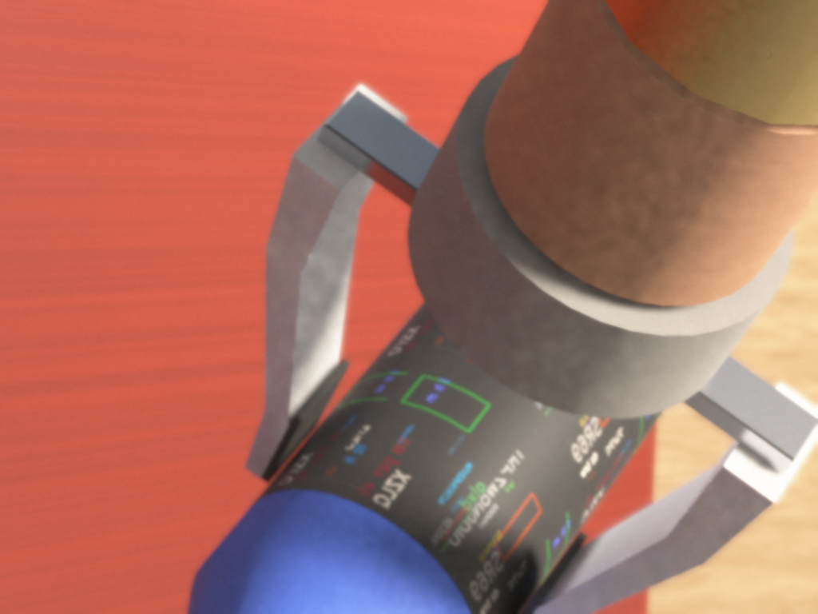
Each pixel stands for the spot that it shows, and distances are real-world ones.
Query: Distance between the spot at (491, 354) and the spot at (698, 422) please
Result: About 266.9 centimetres
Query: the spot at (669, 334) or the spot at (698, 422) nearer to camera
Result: The spot at (669, 334)
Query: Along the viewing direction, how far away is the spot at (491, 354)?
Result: About 51.0 centimetres
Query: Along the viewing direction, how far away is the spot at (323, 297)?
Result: About 58.3 centimetres
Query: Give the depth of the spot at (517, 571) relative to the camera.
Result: About 60.7 centimetres
